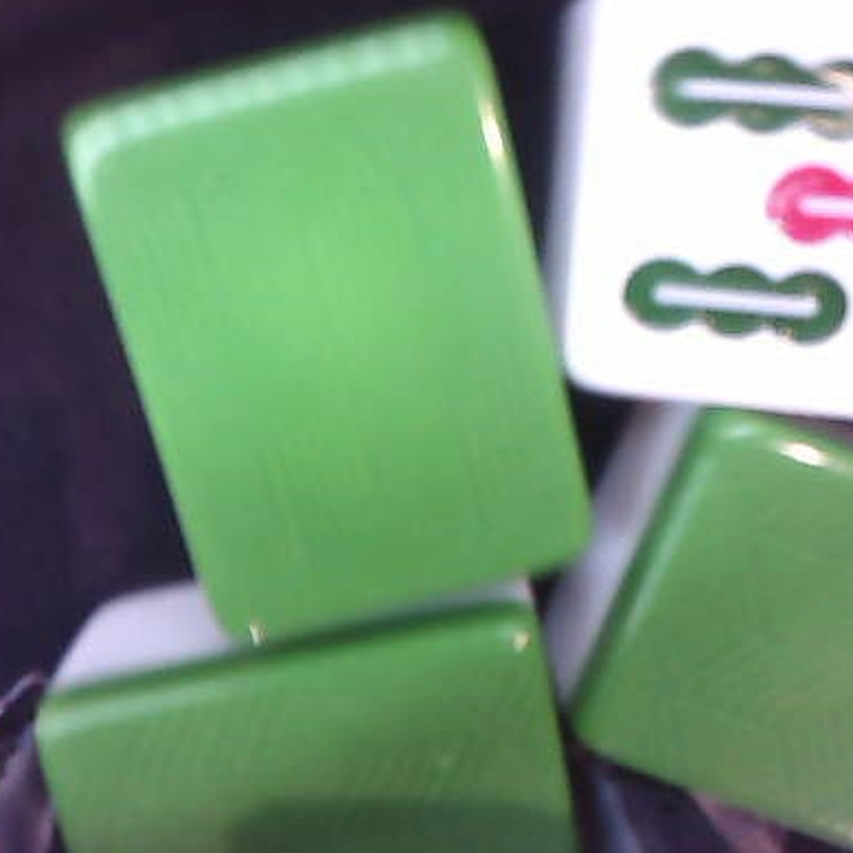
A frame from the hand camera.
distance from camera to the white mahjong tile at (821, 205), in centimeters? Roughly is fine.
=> 8 centimetres.
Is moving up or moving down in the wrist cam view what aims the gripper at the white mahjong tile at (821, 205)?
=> Up.
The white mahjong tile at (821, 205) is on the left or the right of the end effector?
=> Right.
